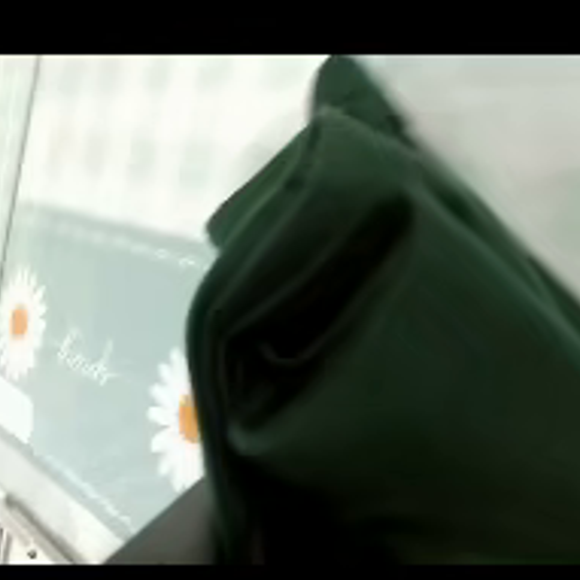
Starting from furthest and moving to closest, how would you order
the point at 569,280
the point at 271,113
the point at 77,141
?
the point at 77,141 > the point at 271,113 > the point at 569,280

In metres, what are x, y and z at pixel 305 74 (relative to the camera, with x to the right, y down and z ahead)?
(0.009, -0.144, 0.482)

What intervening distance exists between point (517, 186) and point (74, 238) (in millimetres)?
451

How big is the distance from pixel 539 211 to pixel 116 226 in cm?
38.7

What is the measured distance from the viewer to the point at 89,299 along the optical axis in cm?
65.0

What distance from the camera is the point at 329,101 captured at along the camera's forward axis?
0.46m

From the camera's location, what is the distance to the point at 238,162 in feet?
1.70

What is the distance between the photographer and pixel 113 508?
58.9cm

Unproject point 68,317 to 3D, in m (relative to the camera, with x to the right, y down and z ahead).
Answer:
(-0.219, 0.026, 0.674)

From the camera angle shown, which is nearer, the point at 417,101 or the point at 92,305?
the point at 417,101

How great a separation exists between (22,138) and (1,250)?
0.429 feet

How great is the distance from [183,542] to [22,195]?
0.71m

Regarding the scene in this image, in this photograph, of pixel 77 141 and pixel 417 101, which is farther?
pixel 77 141

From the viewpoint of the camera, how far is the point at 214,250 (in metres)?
0.53

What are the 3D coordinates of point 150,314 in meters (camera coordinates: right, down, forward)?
(-0.117, 0.020, 0.578)

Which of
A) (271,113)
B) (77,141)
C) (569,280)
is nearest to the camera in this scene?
(569,280)

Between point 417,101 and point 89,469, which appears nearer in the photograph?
point 417,101

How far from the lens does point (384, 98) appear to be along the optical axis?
1.427ft

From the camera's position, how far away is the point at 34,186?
2.467 ft

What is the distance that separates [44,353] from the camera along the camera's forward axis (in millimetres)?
704

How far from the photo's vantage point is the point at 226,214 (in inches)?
20.02

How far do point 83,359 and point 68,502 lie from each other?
139mm

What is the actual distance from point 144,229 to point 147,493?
0.22m
